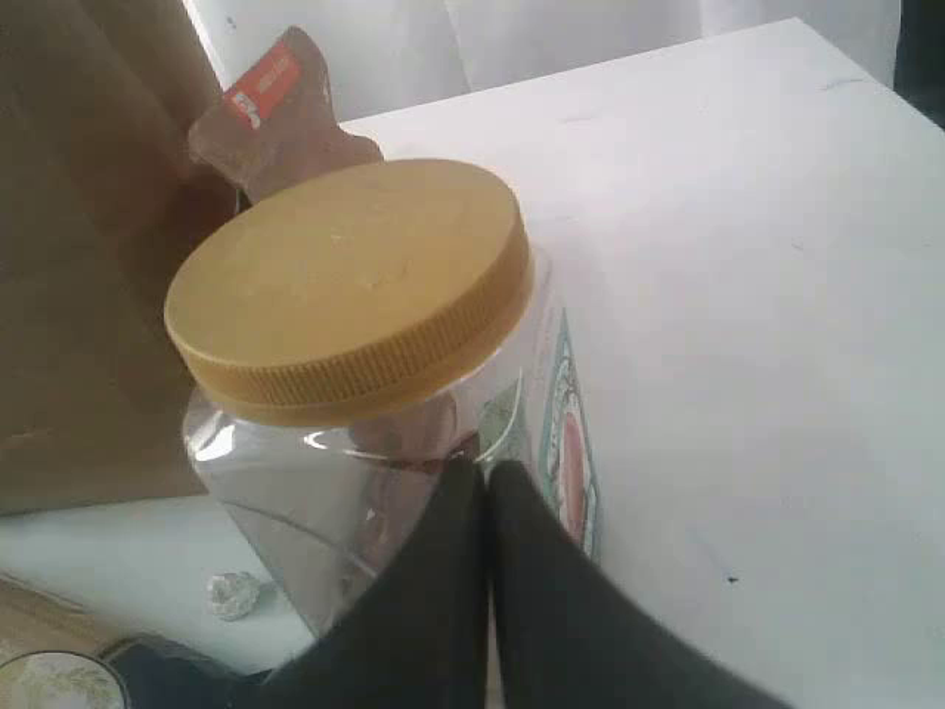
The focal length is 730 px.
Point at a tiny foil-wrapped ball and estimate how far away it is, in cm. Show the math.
Pixel: (231, 596)
Edges: (208, 596), (259, 596)
Apparent size = 259 - 208 = 51 px
True size ~ 2.2 cm
Distance = focal length * true size / apparent size = 730 * 2.2 / 51 = 31.5 cm
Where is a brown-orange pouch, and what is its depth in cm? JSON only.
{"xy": [273, 111], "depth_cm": 26.9}
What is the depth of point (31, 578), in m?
0.342
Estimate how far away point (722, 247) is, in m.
0.465
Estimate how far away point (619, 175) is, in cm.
56.8
